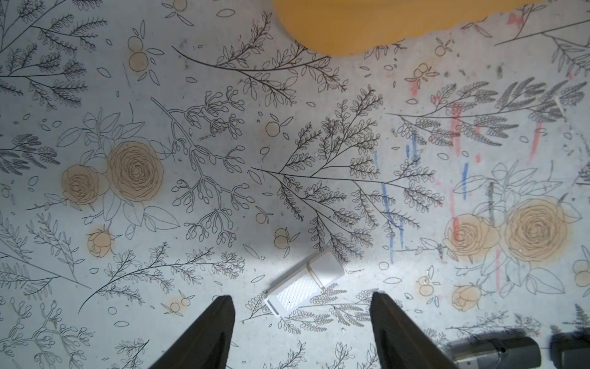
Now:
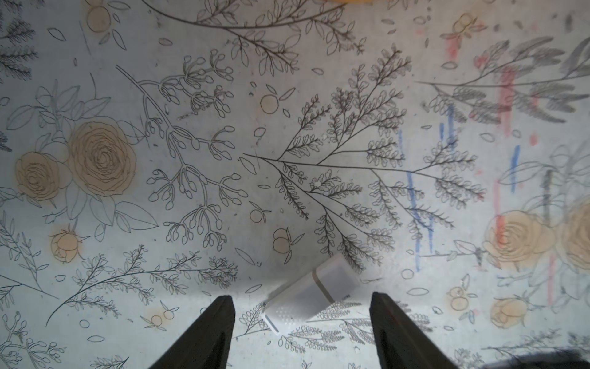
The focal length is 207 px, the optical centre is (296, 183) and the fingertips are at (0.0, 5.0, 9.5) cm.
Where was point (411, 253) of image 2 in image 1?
[386, 248]
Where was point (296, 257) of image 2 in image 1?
[293, 252]
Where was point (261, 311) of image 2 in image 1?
[264, 297]
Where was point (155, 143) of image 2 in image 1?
[179, 158]
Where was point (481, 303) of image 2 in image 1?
[443, 289]
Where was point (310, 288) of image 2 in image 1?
[305, 277]
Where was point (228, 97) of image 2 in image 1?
[240, 123]
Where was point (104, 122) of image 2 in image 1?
[139, 141]
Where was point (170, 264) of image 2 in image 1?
[188, 258]
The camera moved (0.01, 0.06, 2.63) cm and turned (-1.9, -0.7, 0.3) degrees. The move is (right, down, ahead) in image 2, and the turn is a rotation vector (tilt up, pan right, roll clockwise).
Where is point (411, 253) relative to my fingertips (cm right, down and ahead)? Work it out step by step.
Match in image 1: (386, 248)
Lens distortion: small
Corrected for the turn = (386, 248) rotated by (1.9, 0.7, -0.3) degrees = (388, 240)
Disparity in x = 388 - 411 = -23 px
Pixels from centre = 388 - 296 = 92 px
Depth = (focal length * move right - pixels from centre * move ahead) / disparity = (207 * 0.01 - 92 * 2.63) / (-23) = (2.07 - 241.96) / (-23) = -239.89 / (-23) = 10.4 cm
Right of the camera ~ 5.8 cm
Down from the camera ~ 3.3 cm
From the fingertips = (right, down, depth) - fingertips = (5.8, 3.3, 10.4) - (0.0, 5.0, 9.5) = (5.8, -1.7, 0.9) cm
Between the fingers? no
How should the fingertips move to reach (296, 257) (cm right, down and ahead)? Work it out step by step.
Match in image 1: (293, 252)
Lens distortion: small
Corrected for the turn = (293, 252) rotated by (1.9, 0.7, -0.3) degrees = (296, 244)
Disparity in y = 244 - 257 = -13 px
Pixels from centre = 244 - 183 = 61 px
Depth = (focal length * move down - pixels from centre * move ahead) / disparity = (207 * 0.06 - 61 * 2.63) / (-13) = (12.42 - 160.43) / (-13) = -148.01 / (-13) = 11.4 cm
Right of the camera ~ 0.0 cm
Down from the camera ~ 3.8 cm
From the fingertips = (right, down, depth) - fingertips = (0.0, 3.8, 11.4) - (0.0, 5.0, 9.5) = (0.0, -1.2, 1.9) cm
Between the fingers? no
